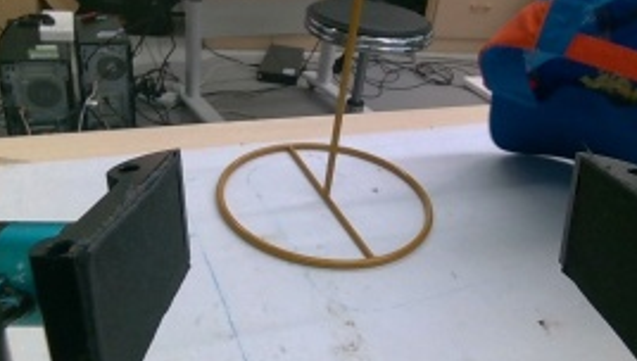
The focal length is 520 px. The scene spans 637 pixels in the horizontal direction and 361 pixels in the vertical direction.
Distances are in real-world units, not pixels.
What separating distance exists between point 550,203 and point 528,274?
0.11 meters

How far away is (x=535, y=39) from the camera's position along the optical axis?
0.35 metres

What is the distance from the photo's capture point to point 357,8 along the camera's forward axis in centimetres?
31.9

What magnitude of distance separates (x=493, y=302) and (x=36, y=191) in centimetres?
31.1

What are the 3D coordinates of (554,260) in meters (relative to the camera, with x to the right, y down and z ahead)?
(0.165, 0.055, 0.359)

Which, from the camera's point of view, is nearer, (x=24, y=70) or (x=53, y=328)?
(x=53, y=328)

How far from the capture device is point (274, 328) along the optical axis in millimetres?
279

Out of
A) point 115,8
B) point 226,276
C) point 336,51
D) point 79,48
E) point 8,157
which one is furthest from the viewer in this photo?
point 115,8

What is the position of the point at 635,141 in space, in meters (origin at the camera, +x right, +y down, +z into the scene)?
(0.232, -0.029, 0.372)

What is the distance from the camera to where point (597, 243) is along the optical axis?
91 millimetres

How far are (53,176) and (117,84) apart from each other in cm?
136.6

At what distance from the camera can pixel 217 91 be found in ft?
7.24

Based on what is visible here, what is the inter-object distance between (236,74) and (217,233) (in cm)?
214.9

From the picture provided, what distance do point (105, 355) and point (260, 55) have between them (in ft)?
8.79

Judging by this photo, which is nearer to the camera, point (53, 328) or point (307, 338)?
point (53, 328)

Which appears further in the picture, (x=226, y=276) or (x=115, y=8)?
(x=115, y=8)

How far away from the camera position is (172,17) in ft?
8.89

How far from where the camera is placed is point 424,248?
35.4cm

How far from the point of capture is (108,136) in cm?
45.9

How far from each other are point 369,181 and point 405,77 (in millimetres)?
2390

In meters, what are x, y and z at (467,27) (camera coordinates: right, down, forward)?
(0.913, -0.944, 3.117)

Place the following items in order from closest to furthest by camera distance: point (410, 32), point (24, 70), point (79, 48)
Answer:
point (410, 32) < point (24, 70) < point (79, 48)

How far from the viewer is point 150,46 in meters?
2.63
